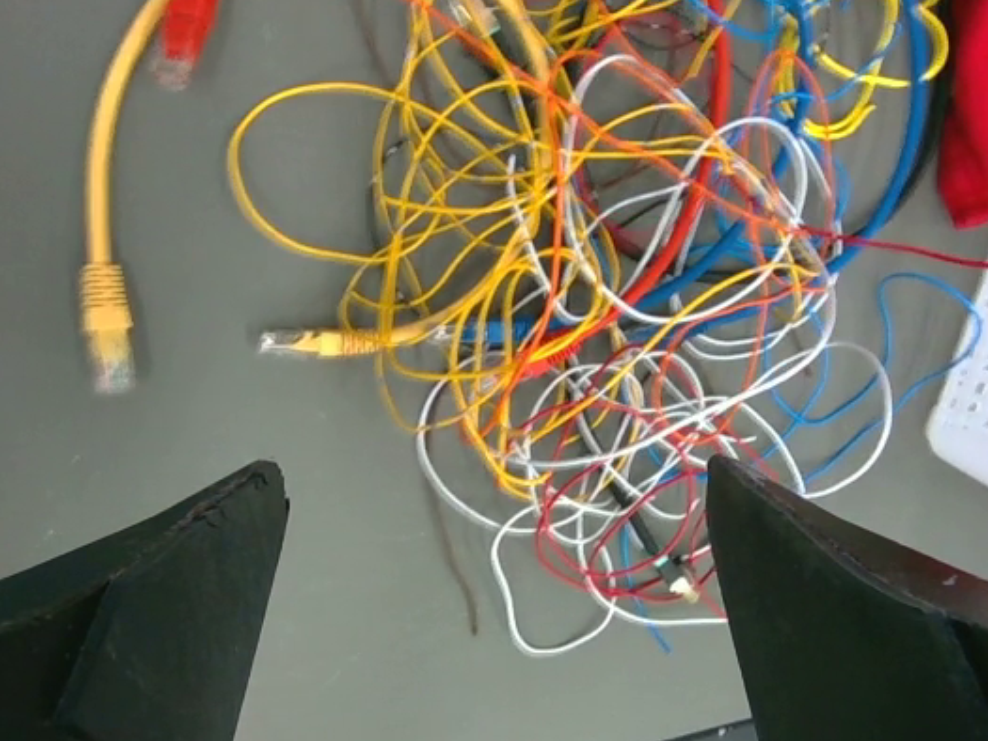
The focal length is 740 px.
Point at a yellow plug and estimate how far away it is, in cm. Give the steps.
Location: (104, 288)
Opposite edges: (101, 264), (114, 393)
Size in the image = √((114 − 101)² + (393 − 264)²) = 130 px
Actual size ≈ 4.4 cm
Distance = focal length × actual size ÷ size in the image = 740 × 4.4 ÷ 130 = 25.0 cm
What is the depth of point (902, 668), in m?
0.077
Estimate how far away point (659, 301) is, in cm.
33.4
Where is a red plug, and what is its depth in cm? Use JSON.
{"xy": [191, 6], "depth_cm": 23.6}
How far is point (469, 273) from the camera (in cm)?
30.6
